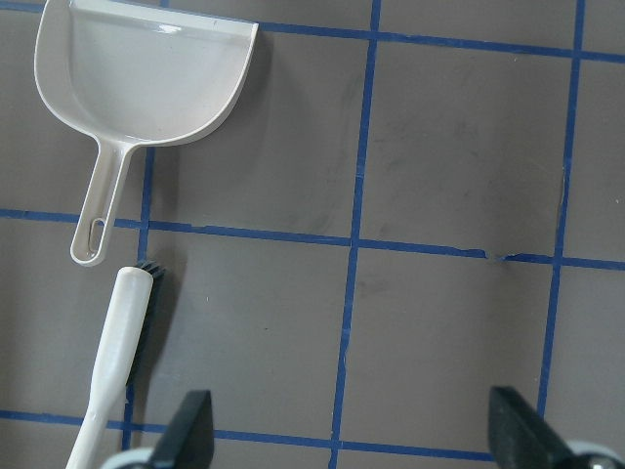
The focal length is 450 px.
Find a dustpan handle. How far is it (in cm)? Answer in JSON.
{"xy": [96, 220], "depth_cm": 46.0}
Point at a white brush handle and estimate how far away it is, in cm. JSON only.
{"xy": [133, 283], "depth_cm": 46.6}
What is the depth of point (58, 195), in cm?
52.0
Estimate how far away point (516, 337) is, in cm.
52.6
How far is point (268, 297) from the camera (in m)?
0.524
